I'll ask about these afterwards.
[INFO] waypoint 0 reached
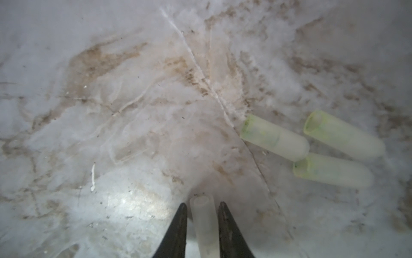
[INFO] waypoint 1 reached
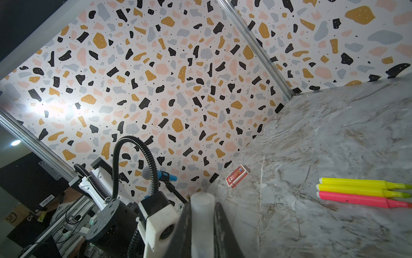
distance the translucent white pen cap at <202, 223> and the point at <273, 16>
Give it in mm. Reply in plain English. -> Best guess: 727 mm.
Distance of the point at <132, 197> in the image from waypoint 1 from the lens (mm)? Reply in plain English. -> It's 718 mm away.
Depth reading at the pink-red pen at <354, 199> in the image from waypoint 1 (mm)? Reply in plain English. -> Depth: 258 mm.
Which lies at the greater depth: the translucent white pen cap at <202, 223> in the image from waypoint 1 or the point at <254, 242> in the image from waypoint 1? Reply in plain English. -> That would be the point at <254, 242> in the image from waypoint 1.
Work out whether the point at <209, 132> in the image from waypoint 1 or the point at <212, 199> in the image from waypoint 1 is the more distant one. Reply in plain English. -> Probably the point at <209, 132> in the image from waypoint 1.
